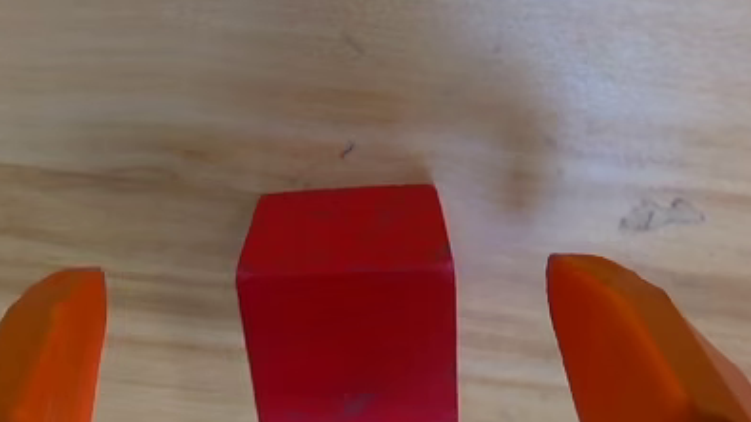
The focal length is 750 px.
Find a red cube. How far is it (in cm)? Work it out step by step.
Location: (348, 312)
Opposite edges: (241, 319), (456, 311)
Span in the image = sqrt((456 - 241)**2 + (319 - 311)**2) = 215 px
True span ~ 3.8 cm
Distance from the camera = focal length * true span / span in the image = 750 * 3.8 / 215 = 13.3 cm
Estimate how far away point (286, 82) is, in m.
0.16
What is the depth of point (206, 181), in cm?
17.3
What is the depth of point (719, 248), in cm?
16.7
